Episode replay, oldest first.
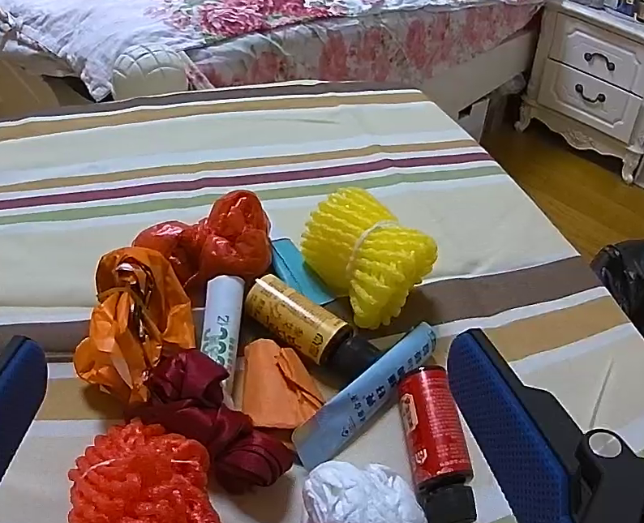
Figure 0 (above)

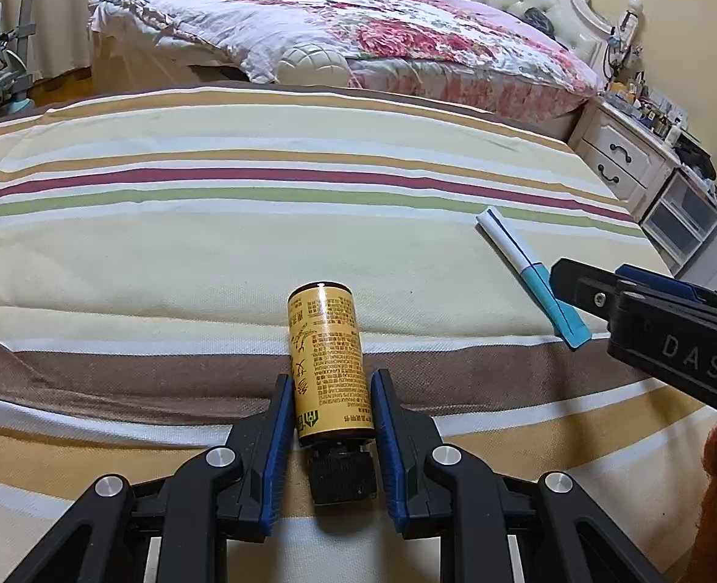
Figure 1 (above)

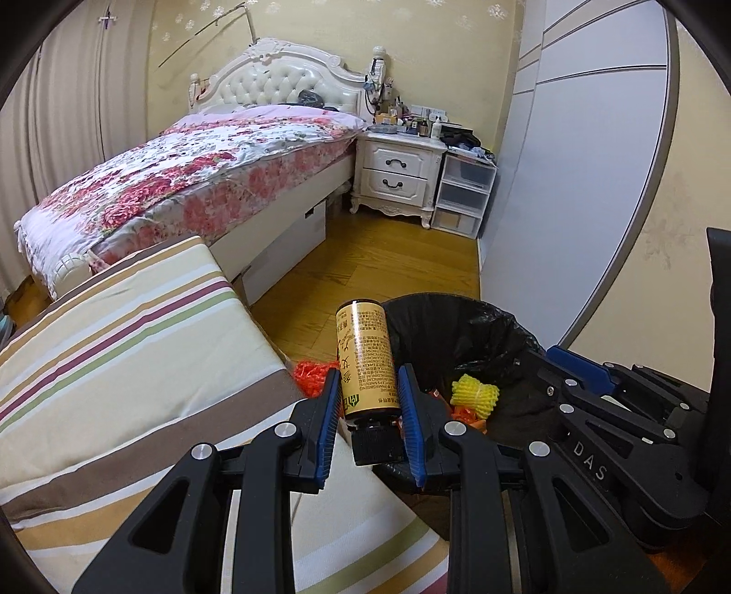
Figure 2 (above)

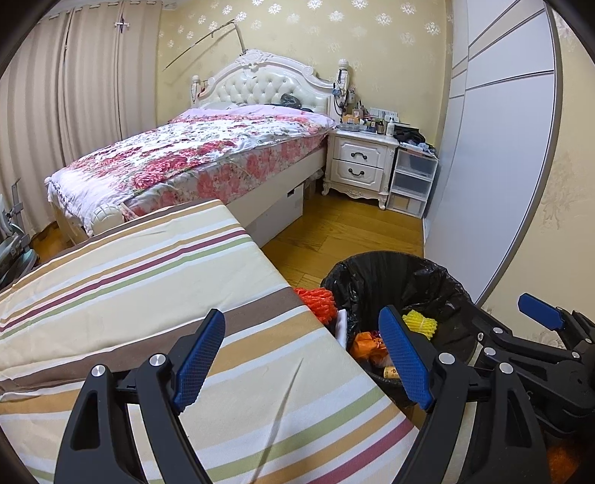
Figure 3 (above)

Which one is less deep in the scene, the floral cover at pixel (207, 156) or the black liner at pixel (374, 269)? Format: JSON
{"result": "black liner"}

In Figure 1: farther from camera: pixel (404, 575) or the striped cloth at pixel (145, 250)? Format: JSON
{"result": "striped cloth at pixel (145, 250)"}

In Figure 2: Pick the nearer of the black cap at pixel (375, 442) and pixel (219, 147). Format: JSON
{"result": "black cap at pixel (375, 442)"}

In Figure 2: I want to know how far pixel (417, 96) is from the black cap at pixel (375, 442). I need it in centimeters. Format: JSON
{"result_cm": 208.0}

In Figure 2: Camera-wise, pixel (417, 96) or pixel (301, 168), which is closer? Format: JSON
{"result": "pixel (301, 168)"}

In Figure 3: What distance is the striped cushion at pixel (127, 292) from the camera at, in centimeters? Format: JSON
{"result_cm": 22.3}

